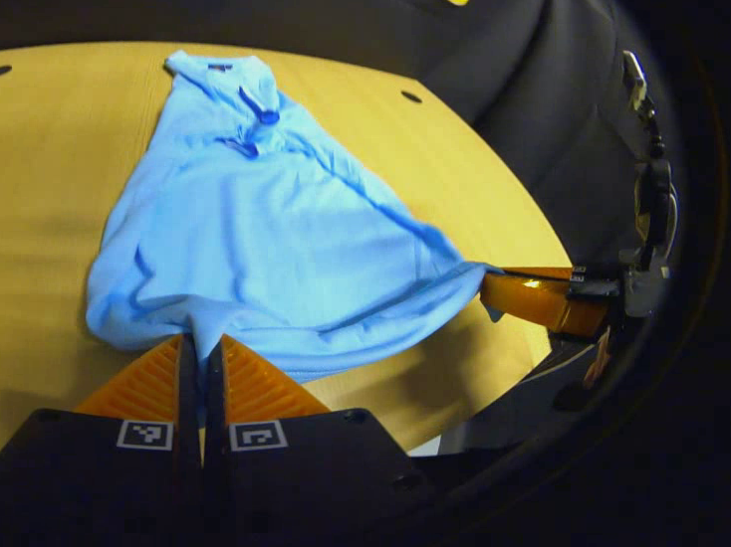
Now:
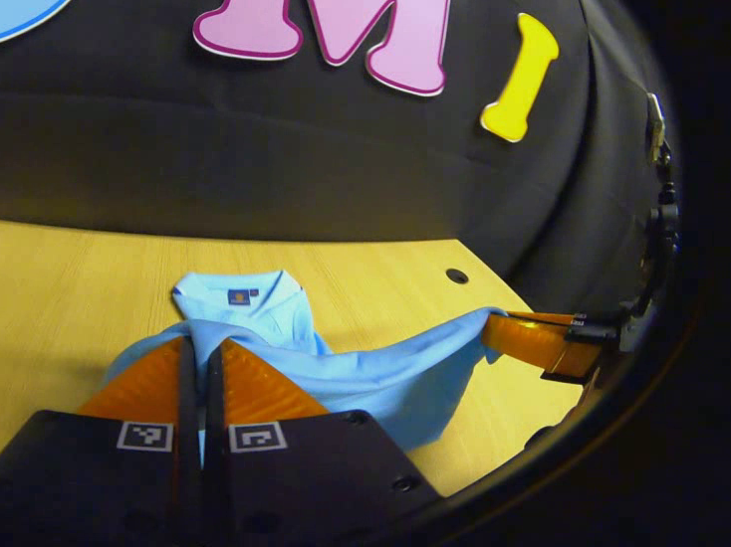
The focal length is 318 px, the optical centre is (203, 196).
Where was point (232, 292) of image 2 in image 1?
[211, 66]
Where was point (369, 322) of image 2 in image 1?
[323, 98]
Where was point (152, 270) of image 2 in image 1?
[145, 65]
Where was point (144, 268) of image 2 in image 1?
[139, 64]
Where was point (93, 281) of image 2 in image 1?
[106, 68]
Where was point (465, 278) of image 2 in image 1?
[419, 100]
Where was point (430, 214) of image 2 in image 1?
[381, 44]
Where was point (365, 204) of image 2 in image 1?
[319, 23]
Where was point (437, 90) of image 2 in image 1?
out of view
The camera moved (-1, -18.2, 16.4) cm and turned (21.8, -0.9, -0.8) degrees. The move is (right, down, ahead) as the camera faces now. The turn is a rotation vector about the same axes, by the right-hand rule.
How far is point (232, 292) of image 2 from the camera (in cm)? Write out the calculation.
In image 1: (211, 66)
Lens distortion: too large to triangulate
Estimated depth ≈ 41.3 cm
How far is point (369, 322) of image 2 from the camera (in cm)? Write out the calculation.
In image 1: (323, 98)
Lens distortion: too large to triangulate
Estimated depth ≈ 35.1 cm
